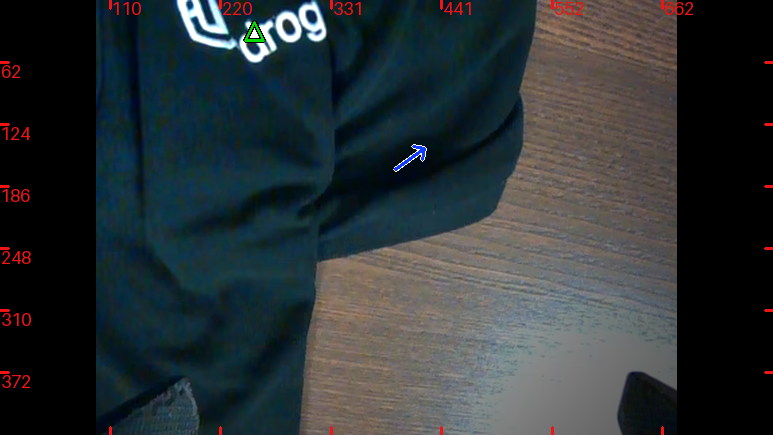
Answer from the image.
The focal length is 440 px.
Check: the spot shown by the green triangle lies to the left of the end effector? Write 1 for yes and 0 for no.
1
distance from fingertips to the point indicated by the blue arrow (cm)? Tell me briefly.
Roughly 9.6cm.
